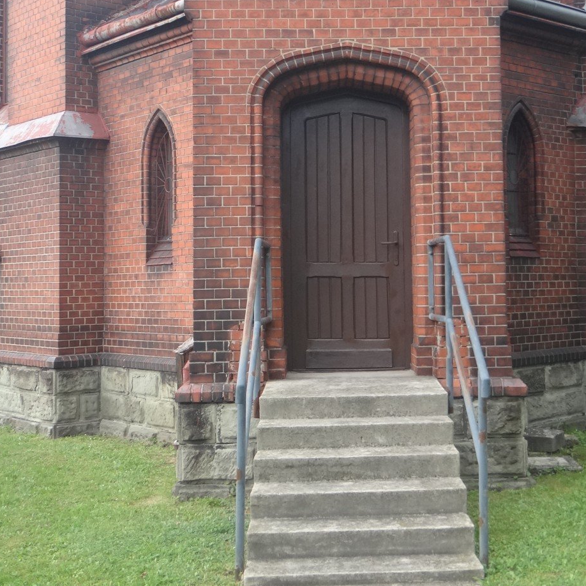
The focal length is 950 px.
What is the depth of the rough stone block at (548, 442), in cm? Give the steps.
Edges: (526, 440), (565, 440)
Actual size: about 34.9 cm
Size in the image = 565 - 526 = 39 px
Distance = focal length * actual size / size in the image = 950 * 34.9 / 39 = 850.1 cm
